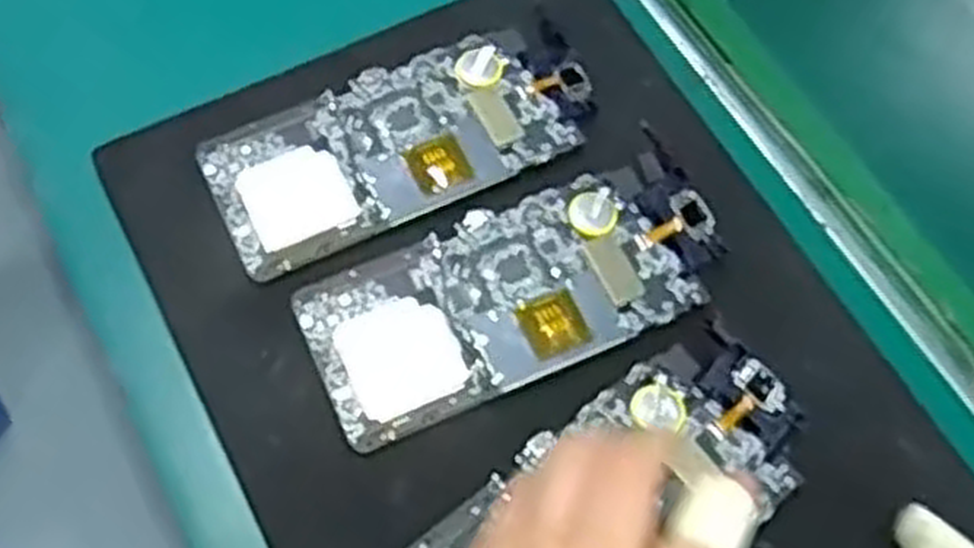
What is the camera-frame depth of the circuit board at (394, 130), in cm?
46.0
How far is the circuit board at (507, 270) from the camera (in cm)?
42.6
